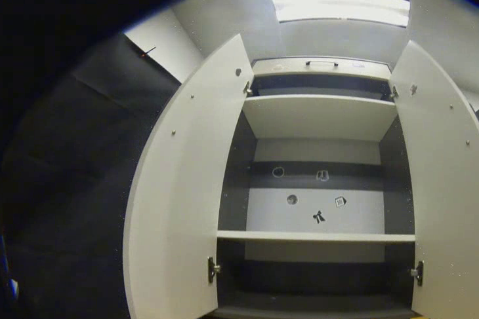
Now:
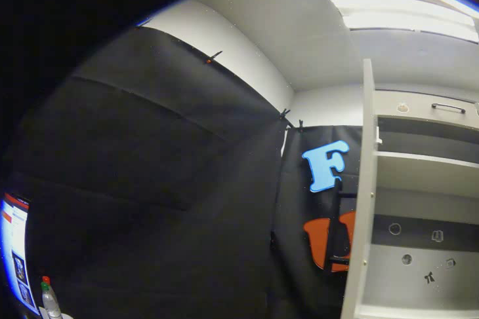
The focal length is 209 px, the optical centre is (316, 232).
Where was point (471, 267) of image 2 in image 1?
[364, 205]
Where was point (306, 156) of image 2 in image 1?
hidden
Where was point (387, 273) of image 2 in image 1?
[271, 213]
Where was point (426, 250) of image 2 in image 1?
[313, 190]
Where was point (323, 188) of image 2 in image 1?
hidden
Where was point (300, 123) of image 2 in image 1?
hidden
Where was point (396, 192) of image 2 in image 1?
[280, 140]
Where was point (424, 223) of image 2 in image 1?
[304, 164]
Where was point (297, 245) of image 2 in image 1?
hidden
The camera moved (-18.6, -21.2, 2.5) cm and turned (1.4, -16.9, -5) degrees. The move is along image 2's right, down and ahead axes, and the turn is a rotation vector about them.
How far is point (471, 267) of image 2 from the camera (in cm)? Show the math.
Match in image 1: (364, 205)
Lens distortion: too large to triangulate
Depth by eye ≈ 60.2 cm
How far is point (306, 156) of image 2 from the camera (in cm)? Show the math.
Match in image 1: hidden, so can't triangulate
Depth by eye ≈ 122.2 cm
